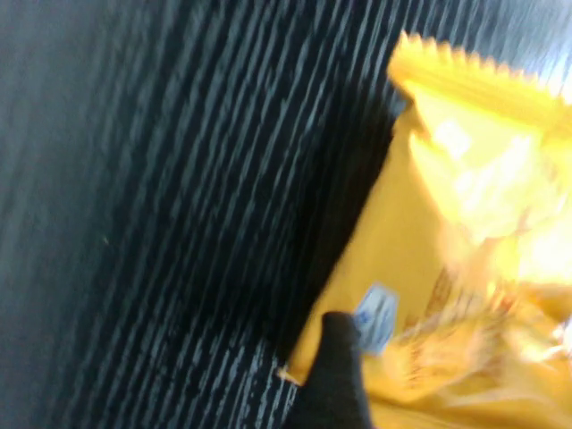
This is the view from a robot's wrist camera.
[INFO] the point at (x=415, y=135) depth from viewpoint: 5 inches
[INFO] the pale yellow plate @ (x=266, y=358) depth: not visible
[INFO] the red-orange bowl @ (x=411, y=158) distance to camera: can't see any red-orange bowl
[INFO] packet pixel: (x=447, y=259)
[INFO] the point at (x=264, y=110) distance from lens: 5 inches
